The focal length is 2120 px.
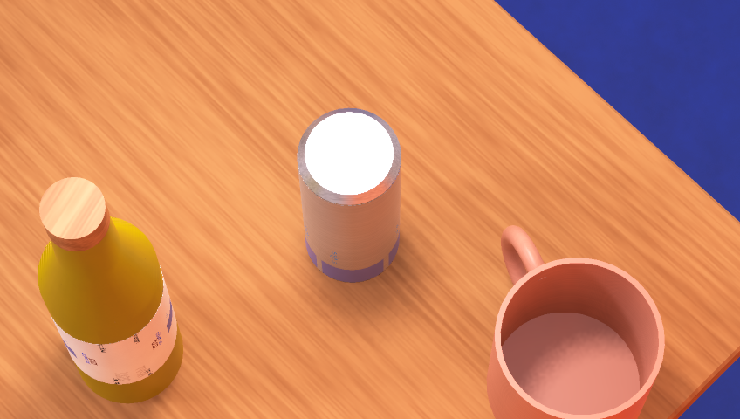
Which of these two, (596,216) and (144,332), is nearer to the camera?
(144,332)

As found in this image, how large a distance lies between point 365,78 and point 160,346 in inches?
8.73

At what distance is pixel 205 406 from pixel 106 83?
0.20 m

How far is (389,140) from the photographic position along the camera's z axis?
107.3 cm

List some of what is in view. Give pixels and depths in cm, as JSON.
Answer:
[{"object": "bottle", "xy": [106, 295], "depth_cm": 101.5}]

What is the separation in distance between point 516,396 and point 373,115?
0.16m

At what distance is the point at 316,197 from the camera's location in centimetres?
107.2

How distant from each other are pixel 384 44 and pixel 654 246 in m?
0.20

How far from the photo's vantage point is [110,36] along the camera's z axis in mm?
1241

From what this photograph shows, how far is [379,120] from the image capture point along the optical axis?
107.8cm

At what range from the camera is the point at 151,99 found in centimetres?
122.7

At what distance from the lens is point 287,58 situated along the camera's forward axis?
123.5 centimetres

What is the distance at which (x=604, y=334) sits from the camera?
117.2 centimetres

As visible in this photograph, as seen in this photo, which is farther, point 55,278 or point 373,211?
point 373,211

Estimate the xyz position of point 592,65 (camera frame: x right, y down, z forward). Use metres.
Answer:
(0.215, -0.139, 2.048)

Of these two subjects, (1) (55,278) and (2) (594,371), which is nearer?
(1) (55,278)

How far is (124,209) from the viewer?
120.4cm

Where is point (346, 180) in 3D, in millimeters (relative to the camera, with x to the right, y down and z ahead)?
(-12, -15, 1066)
